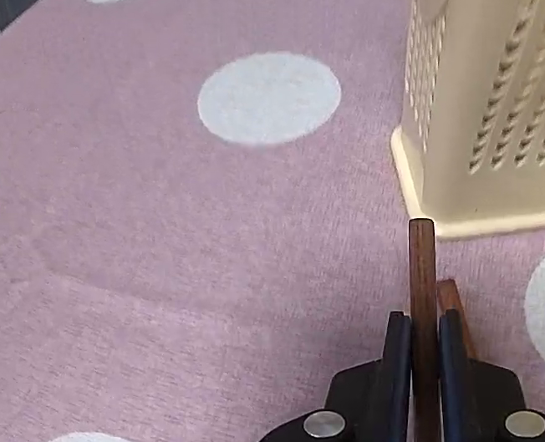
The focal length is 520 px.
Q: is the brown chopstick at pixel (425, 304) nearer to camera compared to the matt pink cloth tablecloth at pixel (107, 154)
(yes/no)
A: yes
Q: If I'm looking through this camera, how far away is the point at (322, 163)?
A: 8.5 inches or so.
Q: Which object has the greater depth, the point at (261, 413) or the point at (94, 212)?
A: The point at (94, 212).
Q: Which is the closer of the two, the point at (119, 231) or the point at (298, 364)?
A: I'd say the point at (298, 364).
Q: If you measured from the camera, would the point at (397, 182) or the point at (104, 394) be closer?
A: Closer: the point at (104, 394)
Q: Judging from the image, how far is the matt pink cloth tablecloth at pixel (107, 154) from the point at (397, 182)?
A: 5.3 inches or so.
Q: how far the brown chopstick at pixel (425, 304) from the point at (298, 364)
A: My estimate is 2.5 inches.
